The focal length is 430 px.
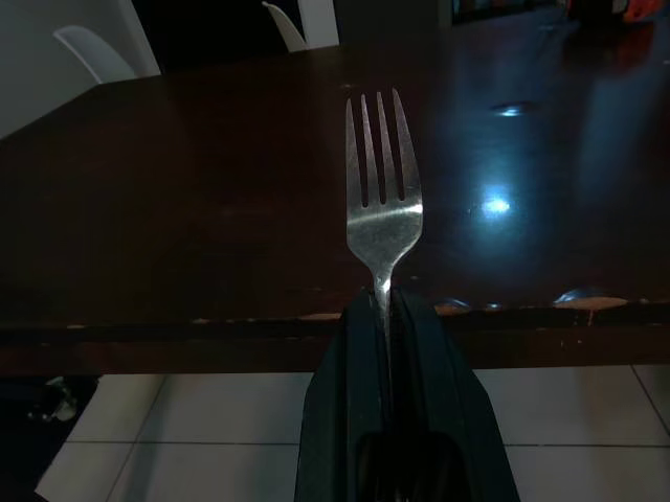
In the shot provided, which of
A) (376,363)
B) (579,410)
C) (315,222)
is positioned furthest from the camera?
(579,410)

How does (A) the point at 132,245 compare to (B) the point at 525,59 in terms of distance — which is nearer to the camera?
(A) the point at 132,245

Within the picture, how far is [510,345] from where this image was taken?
21.7 centimetres

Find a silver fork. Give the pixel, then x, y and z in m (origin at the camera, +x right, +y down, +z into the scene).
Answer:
(384,227), at (0.015, -0.006, 0.123)

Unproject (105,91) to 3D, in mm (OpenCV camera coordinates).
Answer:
(-469, -325, 881)

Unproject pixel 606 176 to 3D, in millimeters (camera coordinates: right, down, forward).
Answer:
(186, -50, 289)

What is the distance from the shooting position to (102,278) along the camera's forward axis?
296mm

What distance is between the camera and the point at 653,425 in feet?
2.73

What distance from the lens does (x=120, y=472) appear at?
978 millimetres

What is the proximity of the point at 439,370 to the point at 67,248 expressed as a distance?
35.1 cm

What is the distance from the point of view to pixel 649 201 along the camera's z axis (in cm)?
26.3

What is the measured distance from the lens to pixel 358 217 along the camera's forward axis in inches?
5.08

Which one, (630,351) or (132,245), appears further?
(132,245)

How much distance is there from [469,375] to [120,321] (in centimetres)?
23.3

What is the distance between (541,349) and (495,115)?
252mm

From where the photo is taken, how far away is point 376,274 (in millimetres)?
112

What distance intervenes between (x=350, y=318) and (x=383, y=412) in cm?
2.5

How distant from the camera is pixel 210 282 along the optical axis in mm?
269
